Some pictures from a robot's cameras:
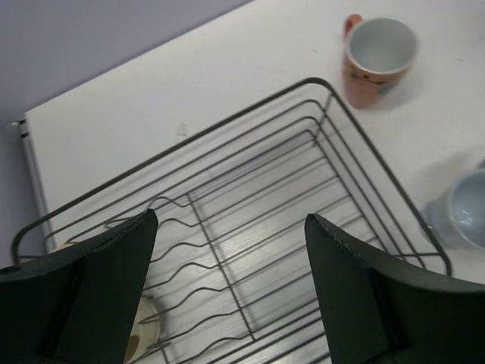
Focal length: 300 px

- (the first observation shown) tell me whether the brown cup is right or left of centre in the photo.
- right
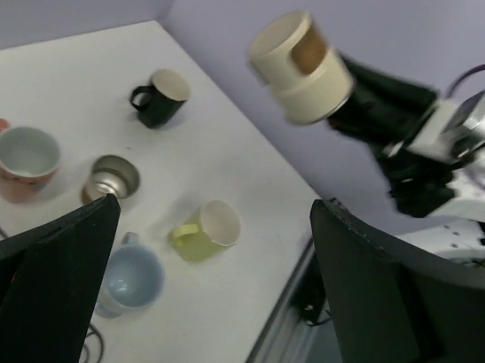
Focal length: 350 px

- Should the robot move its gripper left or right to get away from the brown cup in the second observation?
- right
